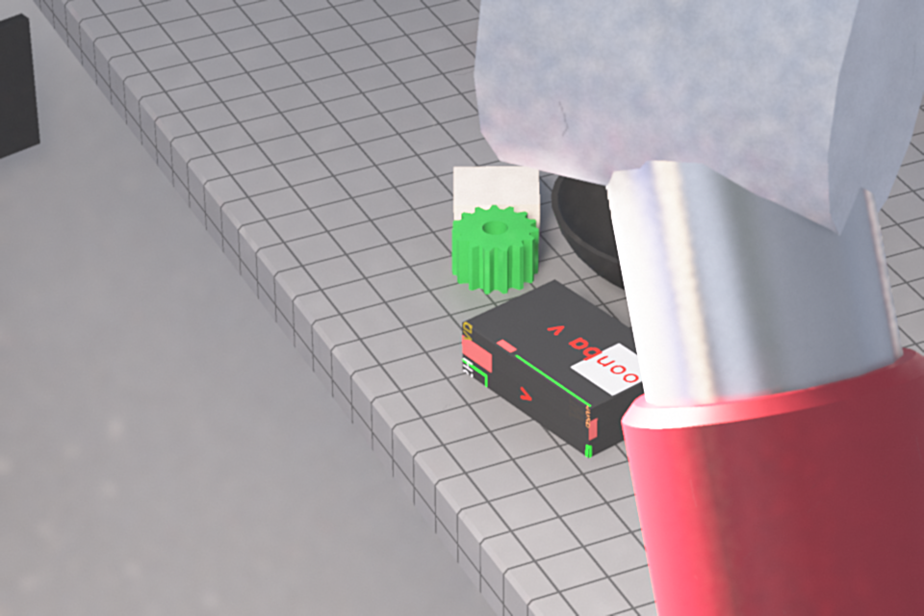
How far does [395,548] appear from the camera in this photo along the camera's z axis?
281.2 centimetres

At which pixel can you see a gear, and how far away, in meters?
(495, 249), 1.538 meters

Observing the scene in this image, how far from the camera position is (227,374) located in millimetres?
3024

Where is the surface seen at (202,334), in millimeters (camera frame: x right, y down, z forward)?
(-239, 24, 3078)

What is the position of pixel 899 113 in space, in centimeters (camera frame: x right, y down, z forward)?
(8.8, -3.9, 67.4)

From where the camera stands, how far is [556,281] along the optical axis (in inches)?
59.31

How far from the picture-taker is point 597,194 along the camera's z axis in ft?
5.189

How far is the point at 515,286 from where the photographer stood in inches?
61.05

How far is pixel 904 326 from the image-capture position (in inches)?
59.98

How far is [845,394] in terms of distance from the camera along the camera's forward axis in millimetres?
647

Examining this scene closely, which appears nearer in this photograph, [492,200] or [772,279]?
[772,279]

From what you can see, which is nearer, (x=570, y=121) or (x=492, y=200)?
(x=570, y=121)

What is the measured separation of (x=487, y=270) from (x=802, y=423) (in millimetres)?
899

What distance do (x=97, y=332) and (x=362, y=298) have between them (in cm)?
156.4

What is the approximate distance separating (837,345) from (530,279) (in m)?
0.904

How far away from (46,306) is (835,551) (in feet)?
8.248

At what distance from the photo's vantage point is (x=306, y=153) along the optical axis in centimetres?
165.3
